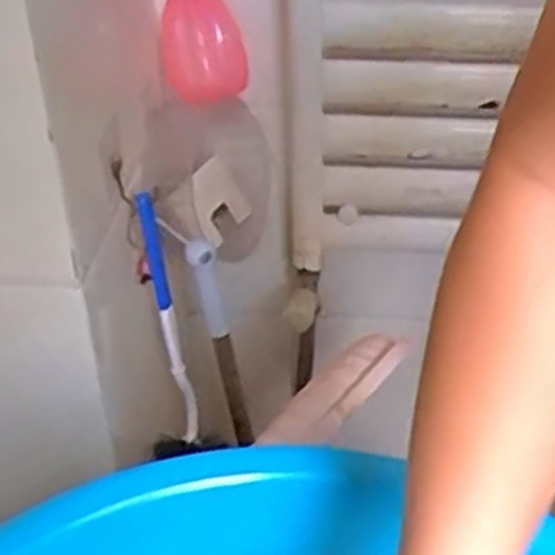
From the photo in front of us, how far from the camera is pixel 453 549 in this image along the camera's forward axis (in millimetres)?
367

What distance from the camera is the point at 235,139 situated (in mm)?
1053

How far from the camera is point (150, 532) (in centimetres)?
52.8

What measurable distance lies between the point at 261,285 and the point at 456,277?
0.807 metres

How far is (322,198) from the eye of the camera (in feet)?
3.365

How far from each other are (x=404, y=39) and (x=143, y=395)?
46.9 cm

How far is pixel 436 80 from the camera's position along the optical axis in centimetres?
94.4

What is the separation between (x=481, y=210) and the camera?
0.361 metres

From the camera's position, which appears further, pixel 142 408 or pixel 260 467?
pixel 142 408

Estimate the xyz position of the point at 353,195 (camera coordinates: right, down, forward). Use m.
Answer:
(0.087, -0.094, 1.028)

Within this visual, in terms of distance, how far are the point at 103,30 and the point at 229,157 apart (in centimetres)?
20.3

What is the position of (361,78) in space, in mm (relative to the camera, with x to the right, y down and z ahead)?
(89, -211, 949)

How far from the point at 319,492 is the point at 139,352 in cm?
46.3

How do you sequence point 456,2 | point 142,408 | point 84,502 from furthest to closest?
point 142,408 → point 456,2 → point 84,502

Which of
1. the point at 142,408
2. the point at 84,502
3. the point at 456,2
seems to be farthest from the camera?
the point at 142,408

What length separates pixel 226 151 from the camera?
3.462 feet

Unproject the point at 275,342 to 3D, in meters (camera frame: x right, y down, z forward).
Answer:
(-0.001, 0.087, 1.219)

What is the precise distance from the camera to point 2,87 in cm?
100.0

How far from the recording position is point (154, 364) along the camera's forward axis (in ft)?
3.247

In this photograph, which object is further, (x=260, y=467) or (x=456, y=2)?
(x=456, y=2)

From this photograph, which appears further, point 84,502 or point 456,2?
point 456,2

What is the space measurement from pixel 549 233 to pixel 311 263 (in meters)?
0.733

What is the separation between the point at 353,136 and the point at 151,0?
0.875ft
